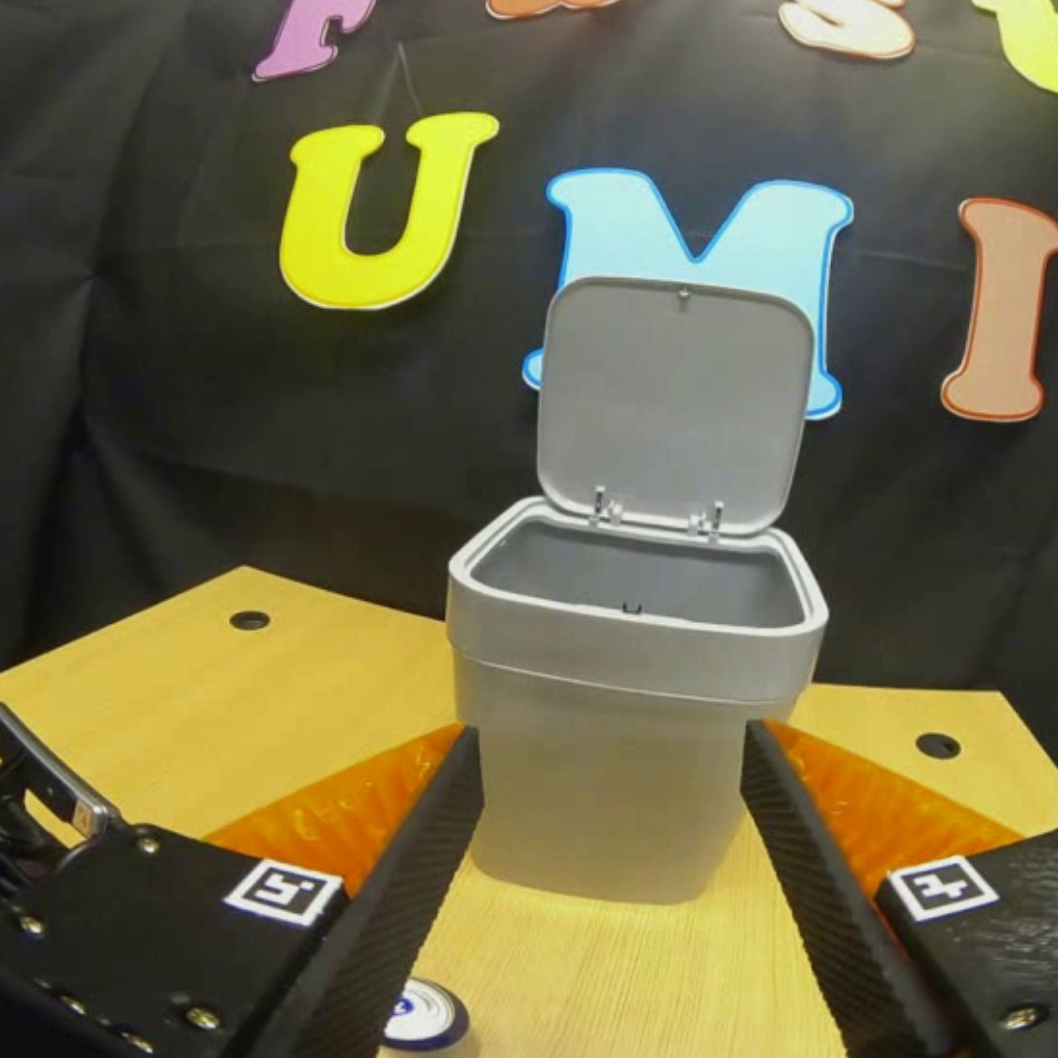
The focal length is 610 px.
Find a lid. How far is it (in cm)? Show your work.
Position in the image: (677, 359)
Endpoints: (539, 389), (804, 418)
Span in the image = sqrt((804 - 539)^2 + (418 - 389)^2) = 267 px
Actual span: about 18.4 cm
Distance = focal length * actual span / span in the image = 610 * 18.4 / 267 = 42.0 cm
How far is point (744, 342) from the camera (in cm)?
39.2
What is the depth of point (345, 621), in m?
0.733
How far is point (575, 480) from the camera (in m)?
0.450
